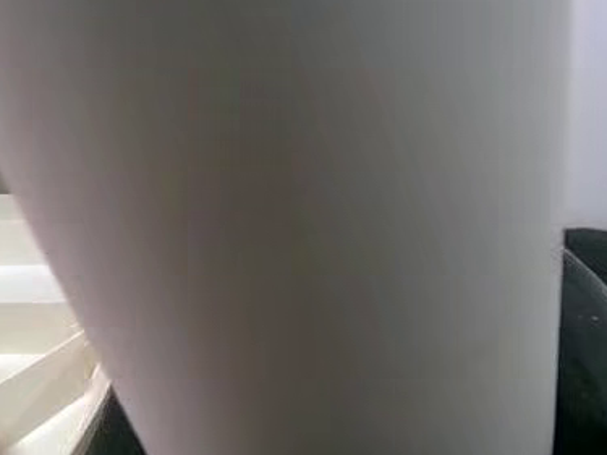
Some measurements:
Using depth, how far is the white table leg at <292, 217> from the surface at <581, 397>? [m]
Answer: approximately 0.038 m
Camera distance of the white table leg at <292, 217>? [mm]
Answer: approximately 48 mm
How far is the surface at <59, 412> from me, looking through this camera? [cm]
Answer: approximately 29.6 cm
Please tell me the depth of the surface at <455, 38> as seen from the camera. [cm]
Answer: approximately 4.6 cm
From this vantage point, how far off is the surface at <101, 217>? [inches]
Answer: approximately 2.0 in
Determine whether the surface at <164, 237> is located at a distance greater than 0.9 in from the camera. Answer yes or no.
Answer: yes
